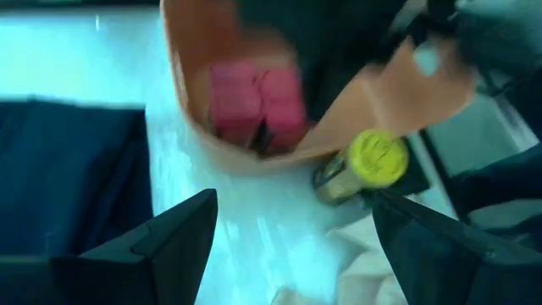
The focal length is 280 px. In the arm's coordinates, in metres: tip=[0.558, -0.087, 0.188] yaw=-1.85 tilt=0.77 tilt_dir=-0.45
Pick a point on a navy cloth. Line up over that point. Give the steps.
Navy cloth: pixel (76, 181)
Spot straight below the gripper: (252, 247)
Error right in the picture ≈ -0.159 m
Error up in the picture ≈ 0.046 m
Picture right, in the arm's axes = (cos(yaw), sin(yaw)) = (cos(-1.85), sin(-1.85)) = (-0.276, -0.961)
Picture up, in the arm's axes = (-sin(yaw), cos(yaw)) = (0.961, -0.276)
Move = error right × picture right + error up × picture up = -0.159 × (-0.276, -0.961) + 0.046 × (0.961, -0.276) = (0.088, 0.140) m
Target = tip + move = (0.558, -0.087) + (0.088, 0.140) = (0.646, 0.053) m
Length of the move = √(0.088² + 0.140²) = 0.165 m
Lined up before moving (within 0.02 m)? 0.165 ≥ 0.02, so no
